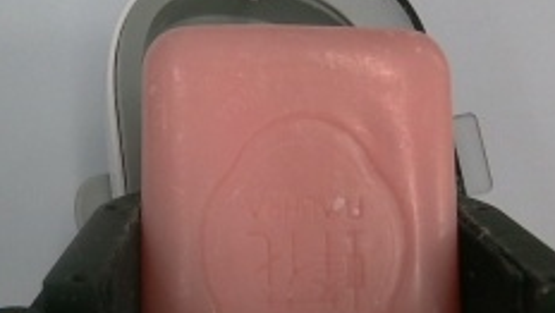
How much distance separates the camera from the spot at pixel column 58, row 216? A rough figure will do. Answer in a sentence.
=> It's roughly 16 centimetres from the lens.
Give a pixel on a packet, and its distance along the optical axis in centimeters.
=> I'd need a view that shows the packet, and this one doesn't.
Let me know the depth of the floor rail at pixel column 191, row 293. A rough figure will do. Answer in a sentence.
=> I don't see the floor rail anywhere in the frame.
Locate a pink soap bar and estimate the distance from the camera (centimeters).
=> column 300, row 271, 7 centimetres
